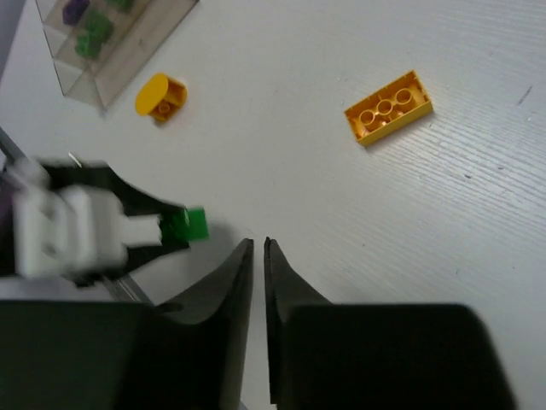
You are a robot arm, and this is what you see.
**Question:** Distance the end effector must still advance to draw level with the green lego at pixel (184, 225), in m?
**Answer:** Approximately 0.111 m.

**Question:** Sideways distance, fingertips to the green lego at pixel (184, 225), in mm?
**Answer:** Left by 80 mm.

